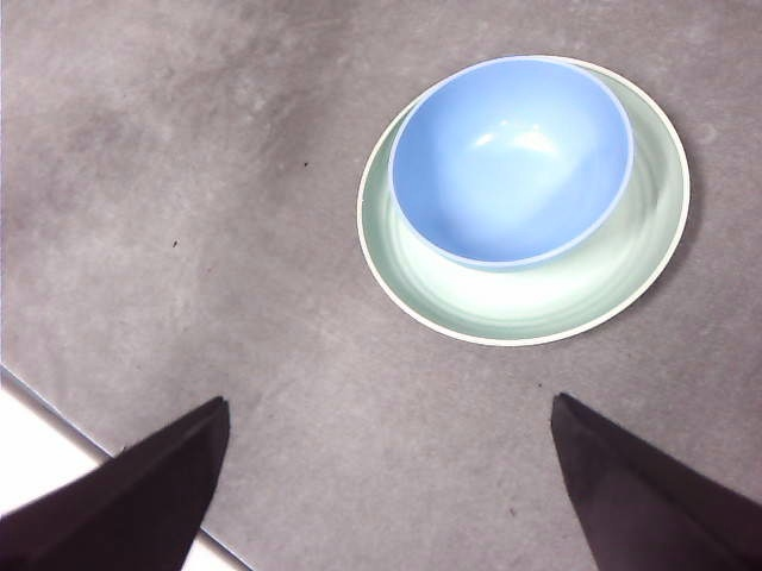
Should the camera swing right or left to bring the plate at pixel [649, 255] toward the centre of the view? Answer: Right.
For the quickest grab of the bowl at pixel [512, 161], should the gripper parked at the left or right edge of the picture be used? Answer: Right.
